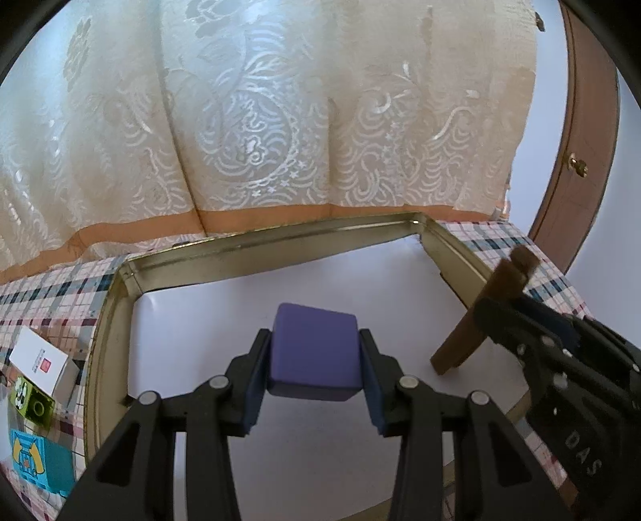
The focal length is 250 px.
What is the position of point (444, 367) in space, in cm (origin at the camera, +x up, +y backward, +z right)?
(-6.4, -14.2, 9.0)

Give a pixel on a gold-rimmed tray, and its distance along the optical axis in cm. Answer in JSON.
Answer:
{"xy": [281, 241], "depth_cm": 20.4}

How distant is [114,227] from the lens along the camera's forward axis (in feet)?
0.738

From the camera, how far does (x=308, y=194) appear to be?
0.253 metres

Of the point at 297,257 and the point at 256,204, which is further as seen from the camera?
the point at 256,204

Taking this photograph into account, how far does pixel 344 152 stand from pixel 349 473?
27.2cm

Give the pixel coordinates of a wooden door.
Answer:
(581, 140)

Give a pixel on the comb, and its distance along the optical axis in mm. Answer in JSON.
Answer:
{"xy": [460, 341], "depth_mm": 125}

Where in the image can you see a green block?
(32, 405)

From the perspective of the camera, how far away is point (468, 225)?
0.323 metres

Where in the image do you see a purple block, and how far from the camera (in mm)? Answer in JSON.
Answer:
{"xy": [315, 357], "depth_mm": 94}

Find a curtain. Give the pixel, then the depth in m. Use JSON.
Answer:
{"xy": [281, 120], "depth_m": 0.186}

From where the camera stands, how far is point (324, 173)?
0.240 meters

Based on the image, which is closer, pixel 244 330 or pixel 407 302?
pixel 244 330

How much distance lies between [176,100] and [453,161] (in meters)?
0.313

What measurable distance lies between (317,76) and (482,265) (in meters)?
0.215

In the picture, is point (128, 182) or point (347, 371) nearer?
point (347, 371)

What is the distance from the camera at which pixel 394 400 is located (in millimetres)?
72

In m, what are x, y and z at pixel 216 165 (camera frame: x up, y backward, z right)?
(0.106, -0.210, -0.094)

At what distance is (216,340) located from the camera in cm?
16.0

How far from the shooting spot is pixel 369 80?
0.582ft

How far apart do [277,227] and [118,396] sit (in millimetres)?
177

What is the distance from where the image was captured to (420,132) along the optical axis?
218 mm
